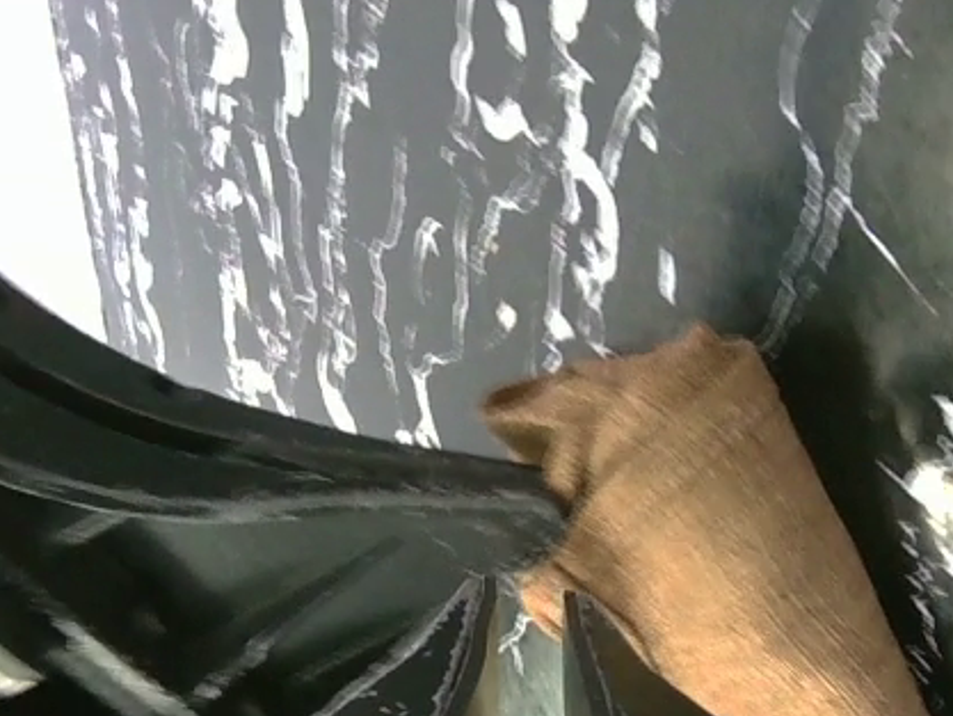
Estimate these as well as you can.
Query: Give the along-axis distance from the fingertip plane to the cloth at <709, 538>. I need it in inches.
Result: 0.7
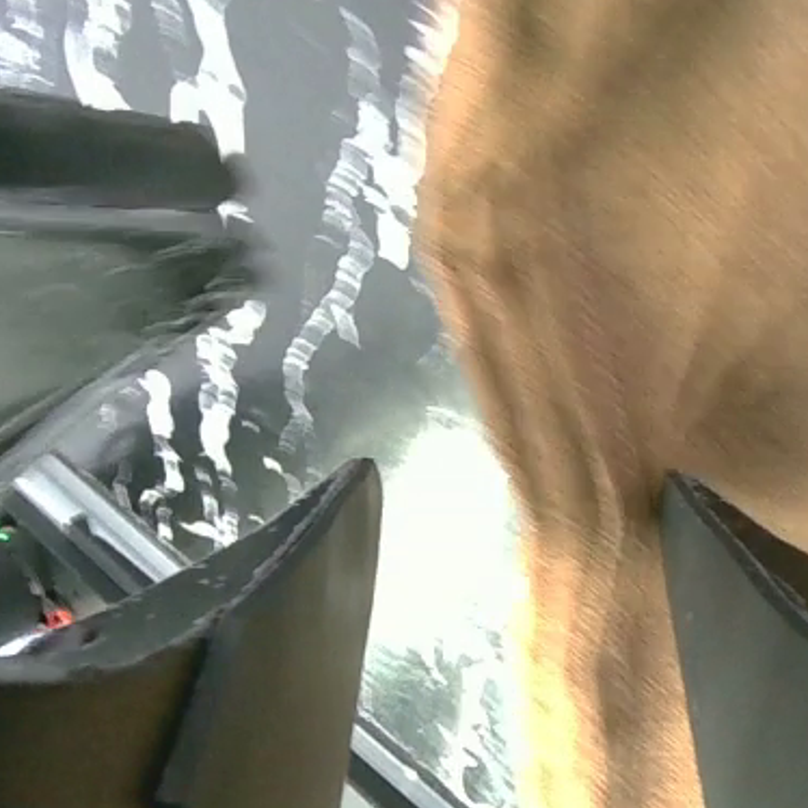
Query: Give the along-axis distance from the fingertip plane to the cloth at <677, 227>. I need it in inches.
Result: 1.0
